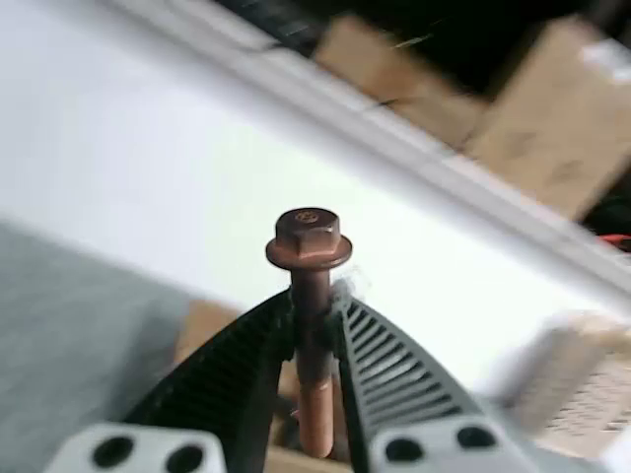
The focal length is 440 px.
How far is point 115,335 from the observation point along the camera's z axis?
41.1 cm

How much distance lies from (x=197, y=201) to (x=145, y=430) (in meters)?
0.414

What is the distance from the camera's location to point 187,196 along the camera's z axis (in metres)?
0.470

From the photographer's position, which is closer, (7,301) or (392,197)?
(7,301)

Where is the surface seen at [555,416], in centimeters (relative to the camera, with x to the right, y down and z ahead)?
(32.1, 23.9, 59.6)

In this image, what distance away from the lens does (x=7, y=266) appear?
1.360 ft

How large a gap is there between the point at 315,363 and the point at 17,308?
1.172 ft

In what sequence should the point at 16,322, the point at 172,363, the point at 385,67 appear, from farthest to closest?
the point at 385,67, the point at 172,363, the point at 16,322

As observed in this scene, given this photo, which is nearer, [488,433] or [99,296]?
[488,433]

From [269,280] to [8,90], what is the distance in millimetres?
315

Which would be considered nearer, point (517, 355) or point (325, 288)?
point (325, 288)

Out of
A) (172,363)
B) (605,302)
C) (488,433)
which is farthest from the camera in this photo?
(605,302)

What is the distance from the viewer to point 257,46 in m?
0.416

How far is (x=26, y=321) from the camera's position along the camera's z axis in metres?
0.367

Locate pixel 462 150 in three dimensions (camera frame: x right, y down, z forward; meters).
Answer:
(0.170, -0.100, 0.514)

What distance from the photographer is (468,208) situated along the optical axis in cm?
54.0

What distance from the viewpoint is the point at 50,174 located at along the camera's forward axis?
435 millimetres

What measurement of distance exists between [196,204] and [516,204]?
0.377 metres

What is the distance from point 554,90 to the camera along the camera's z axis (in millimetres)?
501

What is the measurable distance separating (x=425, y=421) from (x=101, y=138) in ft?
1.430

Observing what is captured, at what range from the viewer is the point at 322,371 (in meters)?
0.121

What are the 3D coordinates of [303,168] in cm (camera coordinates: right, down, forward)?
(-1.4, -7.5, 48.4)

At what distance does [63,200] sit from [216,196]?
0.148m
